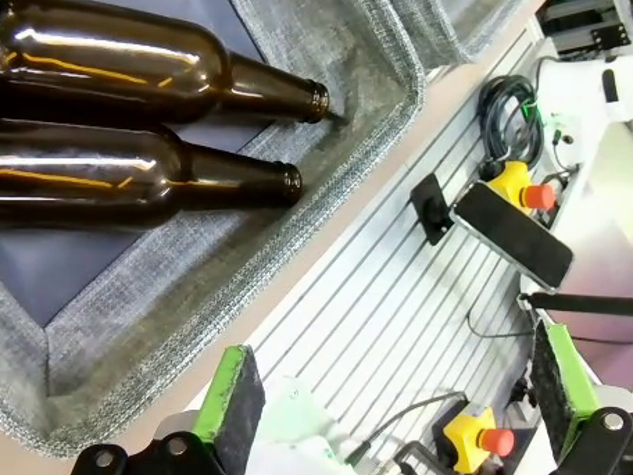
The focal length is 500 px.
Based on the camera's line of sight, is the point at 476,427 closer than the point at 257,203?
No

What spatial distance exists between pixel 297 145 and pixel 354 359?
322mm

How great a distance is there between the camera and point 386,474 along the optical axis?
54.6 centimetres

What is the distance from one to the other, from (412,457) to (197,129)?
1.692 ft

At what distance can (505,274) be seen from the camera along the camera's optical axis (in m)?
0.772

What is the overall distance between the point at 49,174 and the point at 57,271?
0.067m

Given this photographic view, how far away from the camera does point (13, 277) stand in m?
0.220

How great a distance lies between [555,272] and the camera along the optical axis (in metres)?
0.557

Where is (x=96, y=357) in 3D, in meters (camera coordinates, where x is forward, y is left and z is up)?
(0.241, 0.114, -0.064)

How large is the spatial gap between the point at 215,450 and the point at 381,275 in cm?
50.9

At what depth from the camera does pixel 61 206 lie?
7.76 inches

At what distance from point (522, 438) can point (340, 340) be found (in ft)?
1.327

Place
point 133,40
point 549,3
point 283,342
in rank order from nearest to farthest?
1. point 133,40
2. point 283,342
3. point 549,3

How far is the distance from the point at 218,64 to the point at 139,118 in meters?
0.048

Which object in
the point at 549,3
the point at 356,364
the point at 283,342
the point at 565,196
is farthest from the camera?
the point at 549,3

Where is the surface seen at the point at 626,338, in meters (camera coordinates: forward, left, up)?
(0.812, -0.584, -0.195)

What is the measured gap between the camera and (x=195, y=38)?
0.747 ft

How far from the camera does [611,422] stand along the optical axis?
0.086 meters

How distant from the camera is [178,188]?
23.1 centimetres

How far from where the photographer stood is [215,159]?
249 mm

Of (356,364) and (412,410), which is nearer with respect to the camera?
(356,364)

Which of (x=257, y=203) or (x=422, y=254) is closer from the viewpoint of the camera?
(x=257, y=203)

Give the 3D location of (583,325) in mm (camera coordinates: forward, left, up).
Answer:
(772, -457, -155)
